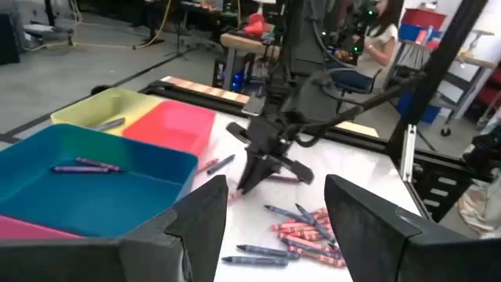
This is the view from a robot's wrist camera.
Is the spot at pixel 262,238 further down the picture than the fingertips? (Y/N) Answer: Y.
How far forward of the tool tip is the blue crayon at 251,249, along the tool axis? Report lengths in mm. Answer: About 204 millimetres along the axis.
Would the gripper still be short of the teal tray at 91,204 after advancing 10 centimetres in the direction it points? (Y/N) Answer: Y
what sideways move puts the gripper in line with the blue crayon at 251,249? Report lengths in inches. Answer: It comes to 0.5 inches left.
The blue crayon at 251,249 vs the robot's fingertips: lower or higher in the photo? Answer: In the photo, the blue crayon at 251,249 appears lower than the robot's fingertips.
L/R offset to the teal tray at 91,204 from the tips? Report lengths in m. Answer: From here, 0.261 metres left.
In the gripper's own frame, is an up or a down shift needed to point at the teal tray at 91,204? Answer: You'd move down.
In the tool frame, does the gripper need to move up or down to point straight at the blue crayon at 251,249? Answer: It's down.
